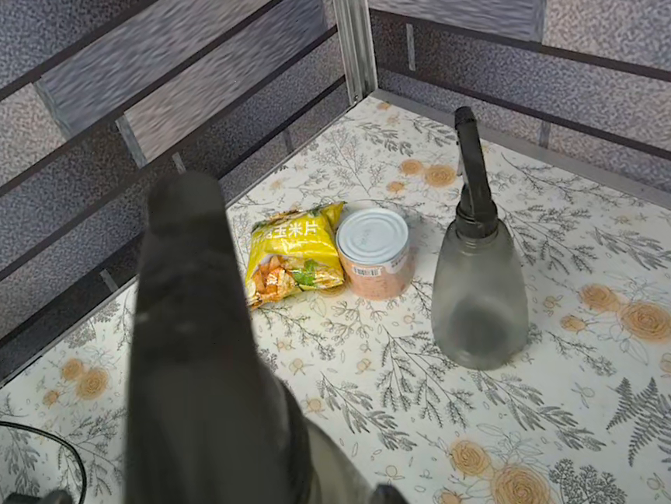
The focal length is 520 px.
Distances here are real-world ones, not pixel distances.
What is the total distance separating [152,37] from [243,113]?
190 millimetres

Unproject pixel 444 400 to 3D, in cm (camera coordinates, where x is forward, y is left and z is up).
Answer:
(52.3, -9.2, -12.5)

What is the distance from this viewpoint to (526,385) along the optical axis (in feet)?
1.723

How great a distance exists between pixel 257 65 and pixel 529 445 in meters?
0.544

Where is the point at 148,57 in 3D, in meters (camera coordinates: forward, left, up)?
(0.610, 0.234, 0.229)

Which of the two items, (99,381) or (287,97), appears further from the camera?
(287,97)

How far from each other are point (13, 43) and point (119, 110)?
0.149m

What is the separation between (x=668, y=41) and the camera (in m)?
0.574

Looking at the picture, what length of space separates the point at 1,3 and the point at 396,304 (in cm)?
51.1

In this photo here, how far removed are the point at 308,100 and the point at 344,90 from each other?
81mm

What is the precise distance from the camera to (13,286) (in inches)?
23.94

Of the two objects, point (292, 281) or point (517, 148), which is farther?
point (517, 148)

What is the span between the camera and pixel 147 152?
669 mm

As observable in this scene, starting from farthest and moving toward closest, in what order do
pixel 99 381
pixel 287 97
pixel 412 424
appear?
pixel 287 97 → pixel 99 381 → pixel 412 424

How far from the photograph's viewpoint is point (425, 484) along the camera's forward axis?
0.480m

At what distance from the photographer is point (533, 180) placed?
26.83 inches

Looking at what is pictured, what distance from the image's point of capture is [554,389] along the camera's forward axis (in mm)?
520

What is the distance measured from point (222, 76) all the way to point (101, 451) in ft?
1.554

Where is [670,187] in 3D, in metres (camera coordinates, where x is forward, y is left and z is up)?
(0.667, -0.352, 0.070)

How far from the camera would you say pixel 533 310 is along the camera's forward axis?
571 mm

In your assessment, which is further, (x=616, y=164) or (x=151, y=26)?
(x=616, y=164)

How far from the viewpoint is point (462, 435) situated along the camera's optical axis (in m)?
0.503

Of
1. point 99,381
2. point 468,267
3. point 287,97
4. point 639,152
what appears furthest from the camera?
point 287,97
